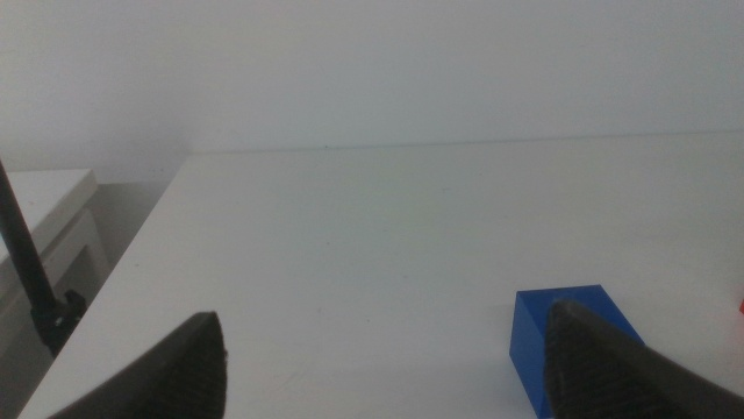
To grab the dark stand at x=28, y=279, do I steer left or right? Left
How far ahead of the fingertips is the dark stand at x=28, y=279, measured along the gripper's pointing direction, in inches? 10.9 in
